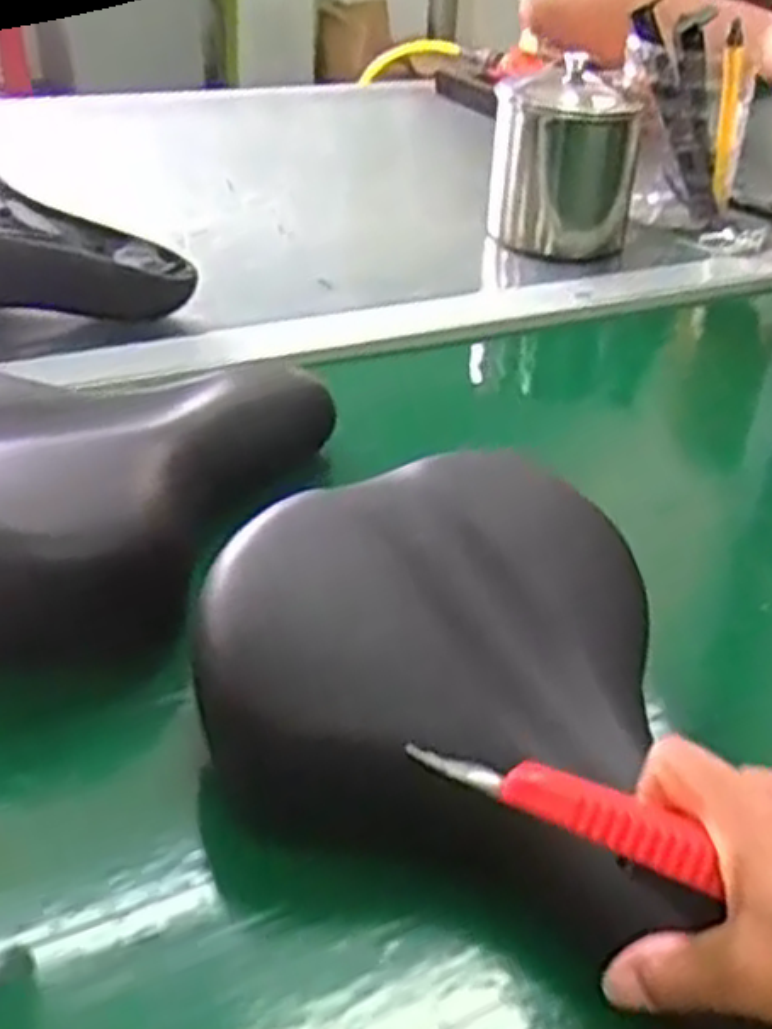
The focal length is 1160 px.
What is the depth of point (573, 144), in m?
0.848
